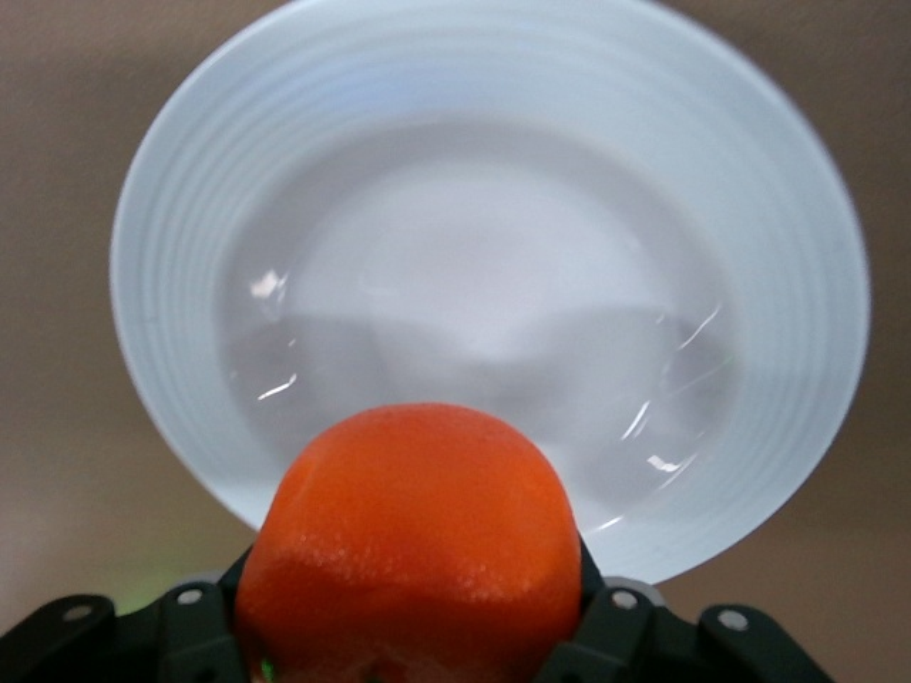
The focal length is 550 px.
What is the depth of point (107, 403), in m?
0.235
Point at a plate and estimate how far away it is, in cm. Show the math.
Pixel: (555, 216)
Edge pixels: (115, 218), (867, 322)
Apparent span = sqrt((867 - 115)^2 + (322 - 218)^2) = 759 px
Actual span: about 19.8 cm
Distance from the camera = focal length * actual span / apparent span = 550 * 19.8 / 759 = 14.3 cm
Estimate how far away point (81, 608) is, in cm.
10.1
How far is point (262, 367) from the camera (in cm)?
18.7
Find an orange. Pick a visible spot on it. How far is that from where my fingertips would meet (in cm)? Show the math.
Where the fingertips would meet: at (425, 556), depth: about 16.4 cm
Orange: at (416, 554), depth: about 9.9 cm
Ahead = object depth - fingertip depth = 9.9 - 16.4 = -6.5 cm
Right of the fingertips: about 0.3 cm
Down from the fingertips: about -2.5 cm
Total distance = sqrt(ahead^2 + right^2 + down^2) = sqrt((-6.5)^2 + 0.3^2 + (-2.5)^2) = 7.0 cm
